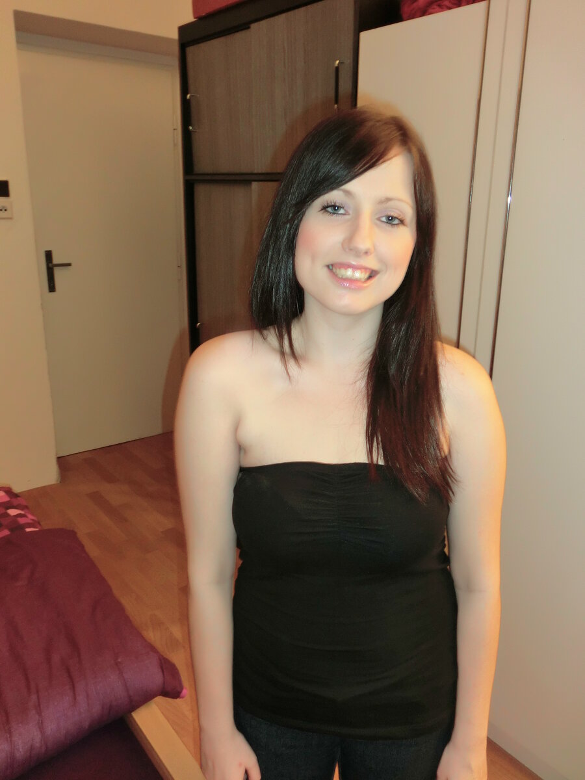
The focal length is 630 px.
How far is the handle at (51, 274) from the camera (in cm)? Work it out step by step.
Endpoints: (51, 250), (51, 293)
Physical size ≈ 22.9 cm
Size in pixels = 293 − 250 = 43 px
Depth = focal length × physical size / size in pixels = 630 × 22.9 / 43 = 335.5 cm
